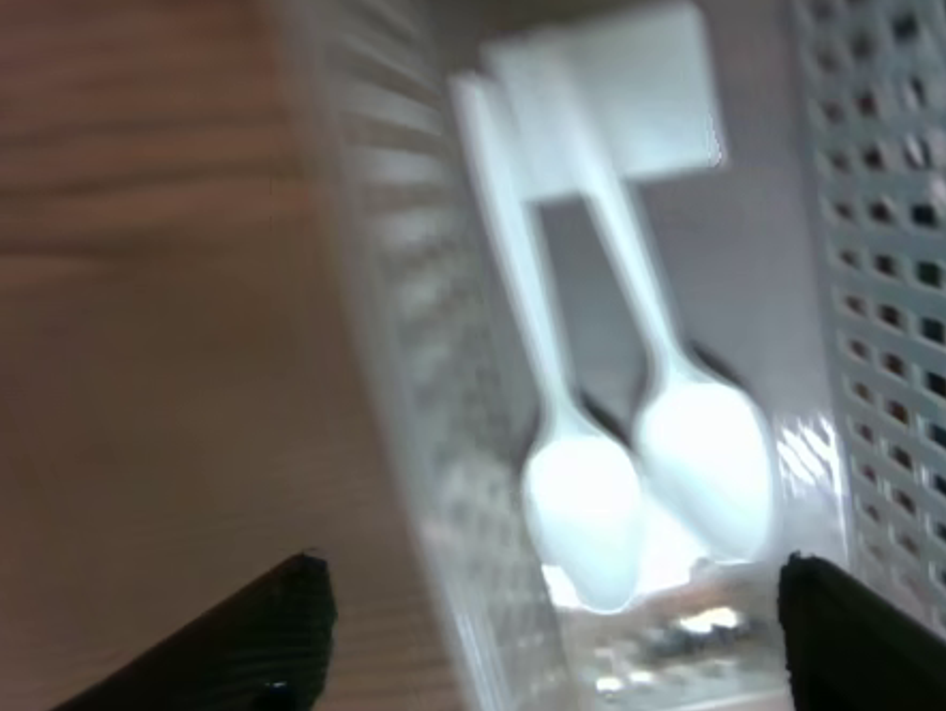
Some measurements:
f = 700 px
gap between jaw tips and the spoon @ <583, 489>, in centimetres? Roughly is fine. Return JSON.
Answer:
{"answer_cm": 14}
